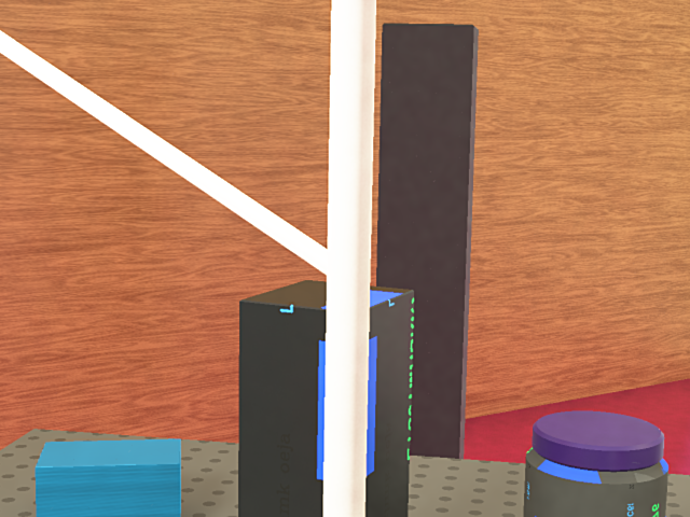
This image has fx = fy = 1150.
Q: What depth does the camera see the spot at column 400, row 444 at in cm? Just the number.
A: 65.5
Q: What depth does the camera see the jar located at column 595, row 466 at in cm? Just the number.
A: 64.2
Q: What depth does the camera see the block located at column 109, row 478 at in cm? Just the number.
A: 79.1
Q: What depth does the camera see the spot at column 264, row 480 at in cm? Just the number.
A: 62.2
